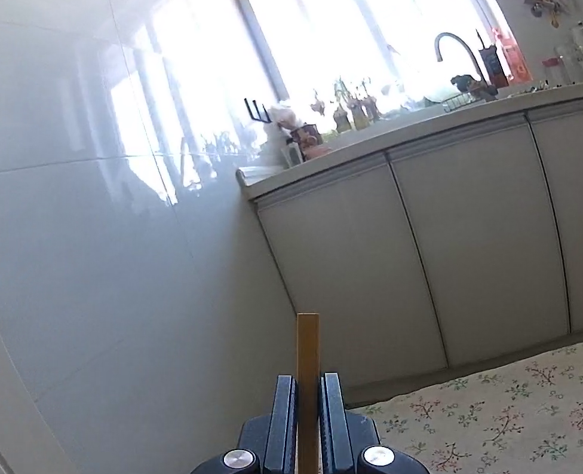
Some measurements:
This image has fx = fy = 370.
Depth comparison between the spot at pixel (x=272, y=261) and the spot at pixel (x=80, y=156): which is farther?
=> the spot at pixel (x=272, y=261)
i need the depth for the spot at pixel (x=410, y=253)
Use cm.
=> 95.7 centimetres
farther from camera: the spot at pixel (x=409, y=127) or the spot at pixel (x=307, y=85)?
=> the spot at pixel (x=307, y=85)
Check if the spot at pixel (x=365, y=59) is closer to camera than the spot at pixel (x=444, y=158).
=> no
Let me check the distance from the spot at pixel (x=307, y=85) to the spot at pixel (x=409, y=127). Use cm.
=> 88.3 centimetres
